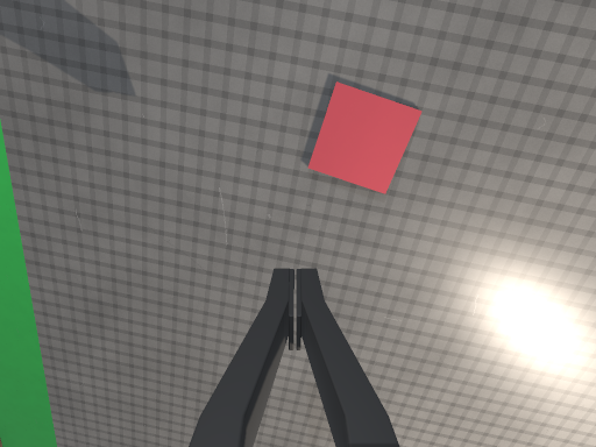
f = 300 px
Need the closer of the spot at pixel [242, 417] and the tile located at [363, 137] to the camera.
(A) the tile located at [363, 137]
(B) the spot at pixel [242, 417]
B
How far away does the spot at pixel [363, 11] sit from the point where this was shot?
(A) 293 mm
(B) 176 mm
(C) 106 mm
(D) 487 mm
B
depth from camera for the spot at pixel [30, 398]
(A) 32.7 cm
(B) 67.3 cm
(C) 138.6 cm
C
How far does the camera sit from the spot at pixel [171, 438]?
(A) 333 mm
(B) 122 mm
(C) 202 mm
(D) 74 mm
A
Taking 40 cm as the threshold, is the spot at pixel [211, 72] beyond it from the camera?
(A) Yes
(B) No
B
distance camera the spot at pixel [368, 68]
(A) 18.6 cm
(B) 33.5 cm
A
